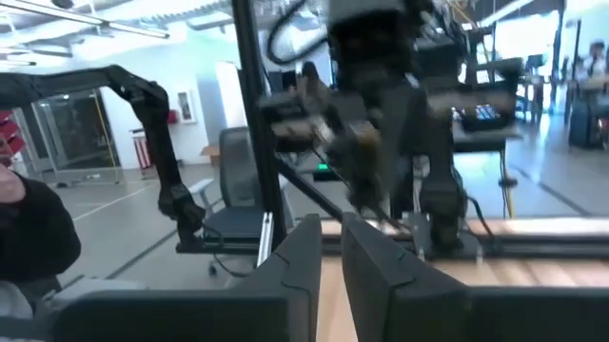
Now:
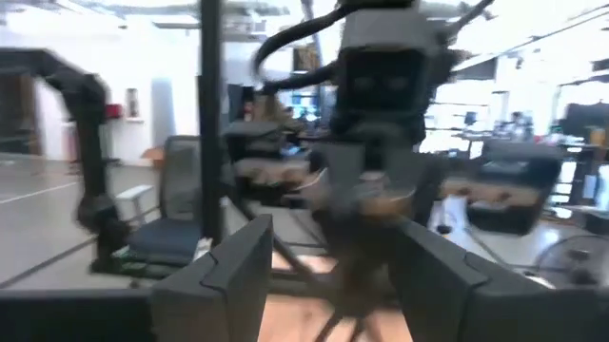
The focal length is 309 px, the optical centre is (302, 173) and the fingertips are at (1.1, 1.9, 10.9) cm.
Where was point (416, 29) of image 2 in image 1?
out of view
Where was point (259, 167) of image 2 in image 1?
[290, 127]
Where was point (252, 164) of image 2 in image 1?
[284, 126]
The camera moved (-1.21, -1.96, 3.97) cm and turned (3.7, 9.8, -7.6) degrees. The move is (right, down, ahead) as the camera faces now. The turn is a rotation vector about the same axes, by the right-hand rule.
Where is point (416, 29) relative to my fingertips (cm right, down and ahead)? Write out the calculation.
In image 1: out of view, so can't triangulate
Depth by eye ≈ 15.6 cm
Right of the camera = (x - centre x) * depth / focal length = (416 - 302) * 15.6 / 309 = 5.8 cm
Down from the camera = (y - centre y) * depth / focal length = (29 - 173) * 15.6 / 309 = -7.3 cm
Offset = (right, down, depth) - fingertips = (5.8, -7.3, 15.6) - (1.1, 1.9, 10.9) = (4.7, -9.2, 4.7) cm
Would the fingertips close on that exact spot? no
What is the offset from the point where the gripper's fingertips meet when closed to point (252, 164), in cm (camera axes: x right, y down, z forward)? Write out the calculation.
In image 1: (284, 126)
Lens distortion: small
With the camera's turn undone = (284, 126) rotated by (-3.7, -9.8, 7.6) degrees = (236, 140)
Parallax in y = 140 - 164 = -24 px
Pixels from centre = 140 - 173 = -33 px
Depth = (focal length * move down - pixels from centre * move ahead) / parallax = (309 * (-1.96) - (-33) * 3.97) / (-24) = (-605.64 - (-131.01)) / (-24) = -474.63 / (-24) = 19.8 cm
Right of the camera = (x - centre x) * depth / focal length = (252 - 302) * 19.8 / 309 = -3.2 cm
Down from the camera = (y - centre y) * depth / focal length = (164 - 173) * 19.8 / 309 = -0.6 cm
Offset = (right, down, depth) - fingertips = (-3.2, -0.6, 19.8) - (1.1, 1.9, 10.9) = (-4.3, -2.5, 8.9) cm
Would the fingertips close on that exact spot? no
